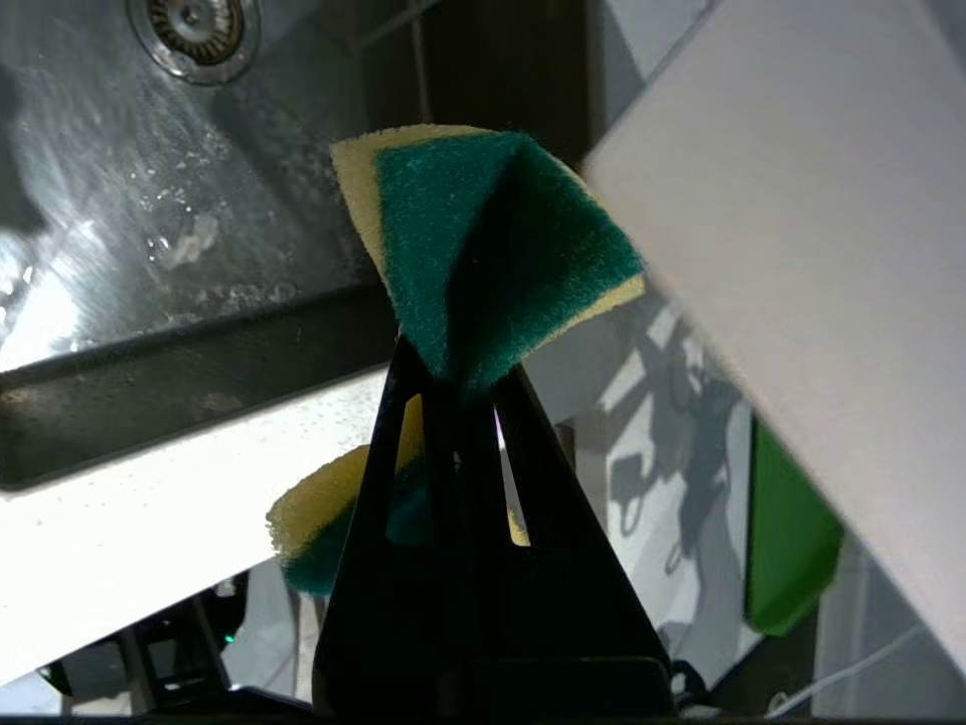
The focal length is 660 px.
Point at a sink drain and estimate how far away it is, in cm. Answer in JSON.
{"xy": [198, 33], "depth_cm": 56.6}
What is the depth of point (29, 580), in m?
0.337
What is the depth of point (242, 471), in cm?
40.0
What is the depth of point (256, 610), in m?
1.131
